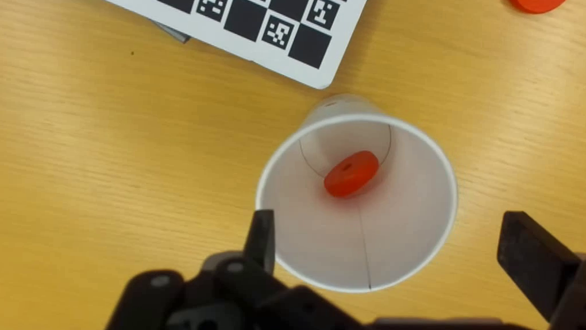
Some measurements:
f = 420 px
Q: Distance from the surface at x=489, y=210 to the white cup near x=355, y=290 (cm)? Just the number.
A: 15.5
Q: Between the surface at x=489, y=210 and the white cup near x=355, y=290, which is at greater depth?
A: surface at x=489, y=210
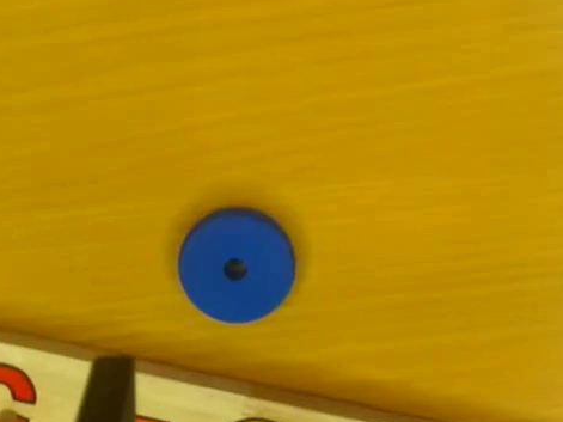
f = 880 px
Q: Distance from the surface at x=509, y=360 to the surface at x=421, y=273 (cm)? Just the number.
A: 4.4
